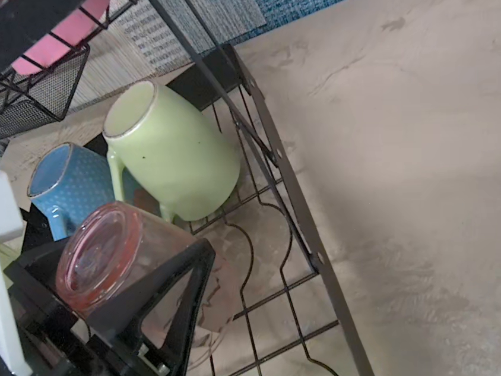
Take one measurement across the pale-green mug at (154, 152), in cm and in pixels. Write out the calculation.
Real span: about 12.0 cm
Edge pixels: (106, 115), (222, 204)
Span in pixels = sqrt((222 - 106)^2 + (204 - 115)^2) = 146 px
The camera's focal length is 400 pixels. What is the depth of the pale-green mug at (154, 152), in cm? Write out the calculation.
Depth = focal length * real span / span in pixels = 400 * 12.0 / 146 = 32.9 cm
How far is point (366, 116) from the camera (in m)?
0.362
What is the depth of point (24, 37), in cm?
16.7
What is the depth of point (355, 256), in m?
0.301
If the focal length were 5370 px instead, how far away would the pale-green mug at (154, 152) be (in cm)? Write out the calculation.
Depth = focal length * real span / span in pixels = 5370 * 12.0 / 146 = 441.4 cm
